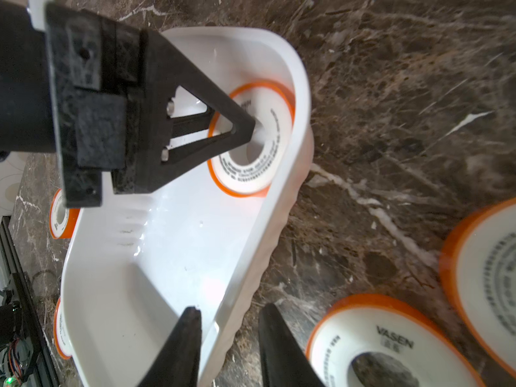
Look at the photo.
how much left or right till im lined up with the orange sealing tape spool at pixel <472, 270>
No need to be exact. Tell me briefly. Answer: About 10 cm to the right, I think.
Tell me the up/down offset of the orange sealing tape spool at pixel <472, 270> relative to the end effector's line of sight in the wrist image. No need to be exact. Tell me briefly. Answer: Around 2 cm up, I think.
